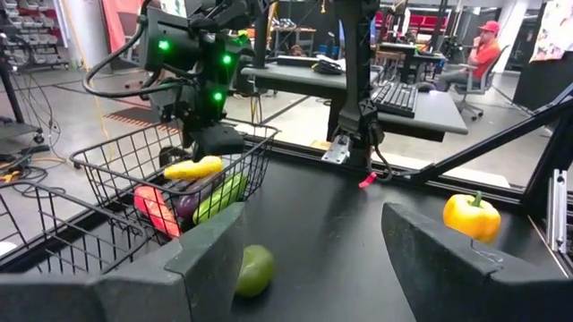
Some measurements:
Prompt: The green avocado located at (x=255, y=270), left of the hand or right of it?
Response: I'd say left.

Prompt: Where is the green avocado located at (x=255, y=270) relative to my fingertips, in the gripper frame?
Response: Shift 5.2 cm left, 18.9 cm down and 19.2 cm forward.

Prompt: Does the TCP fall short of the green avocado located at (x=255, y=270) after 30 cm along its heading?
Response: No.

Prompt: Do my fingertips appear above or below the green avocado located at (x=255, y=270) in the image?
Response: In the image, the fingertips are above the green avocado located at (x=255, y=270).

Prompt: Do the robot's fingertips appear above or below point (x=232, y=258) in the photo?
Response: The robot's fingertips appear above point (x=232, y=258) in the photo.

